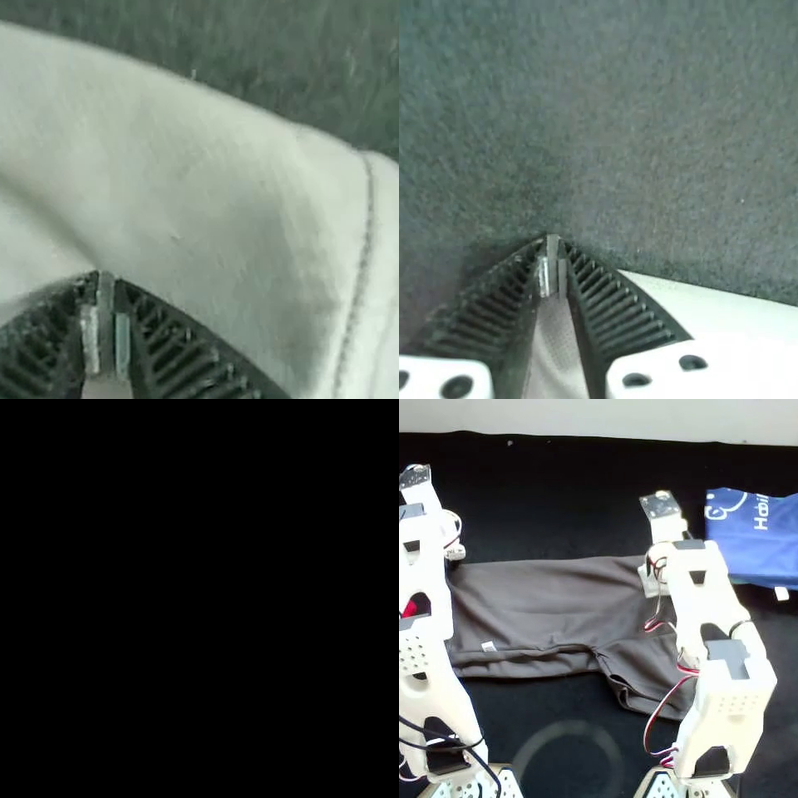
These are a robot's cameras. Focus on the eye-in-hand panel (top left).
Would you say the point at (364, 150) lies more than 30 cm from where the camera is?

No.

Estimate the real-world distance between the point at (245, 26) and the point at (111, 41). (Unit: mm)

Roughly 27 mm in a straight line.

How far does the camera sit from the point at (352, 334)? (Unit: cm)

Depth: 12.6 cm.

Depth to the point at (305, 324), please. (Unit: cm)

That's 12.8 cm.

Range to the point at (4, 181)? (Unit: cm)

I'd say 12.6 cm.

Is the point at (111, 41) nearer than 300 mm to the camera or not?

Yes.

